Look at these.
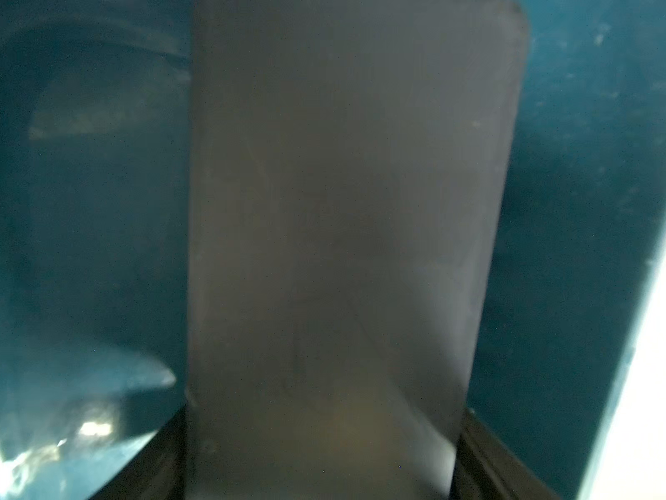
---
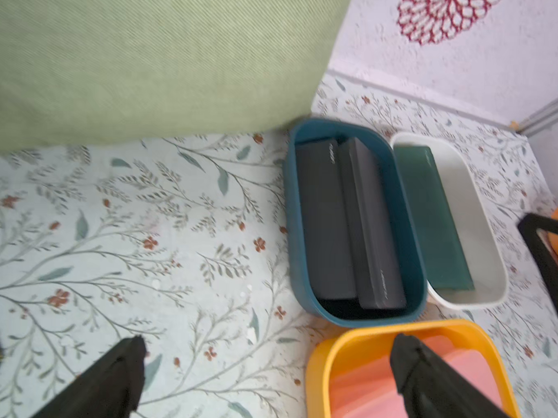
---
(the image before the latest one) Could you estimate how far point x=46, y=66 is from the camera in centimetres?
5.9 cm.

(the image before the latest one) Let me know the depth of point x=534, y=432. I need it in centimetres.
7.4 cm.

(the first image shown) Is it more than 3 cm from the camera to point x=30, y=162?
Yes.

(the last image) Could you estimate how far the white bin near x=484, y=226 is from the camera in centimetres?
41.3 cm.

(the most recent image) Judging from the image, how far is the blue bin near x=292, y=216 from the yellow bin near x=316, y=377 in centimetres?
15.3 cm.

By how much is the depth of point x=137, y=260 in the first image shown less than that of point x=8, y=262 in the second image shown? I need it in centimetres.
18.0 cm.

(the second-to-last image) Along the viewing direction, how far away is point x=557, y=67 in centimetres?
6.2 cm.

